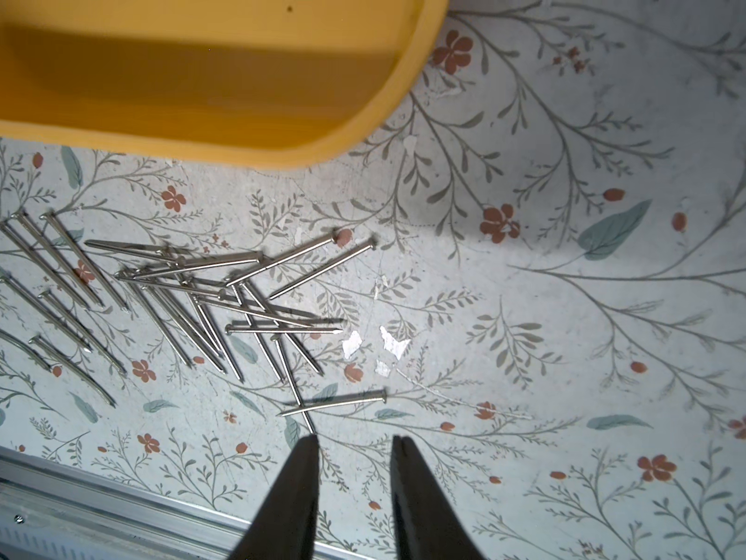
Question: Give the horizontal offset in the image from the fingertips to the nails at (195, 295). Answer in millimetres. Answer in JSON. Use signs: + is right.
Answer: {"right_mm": -104}

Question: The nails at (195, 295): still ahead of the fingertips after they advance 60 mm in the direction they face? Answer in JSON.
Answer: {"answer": true}

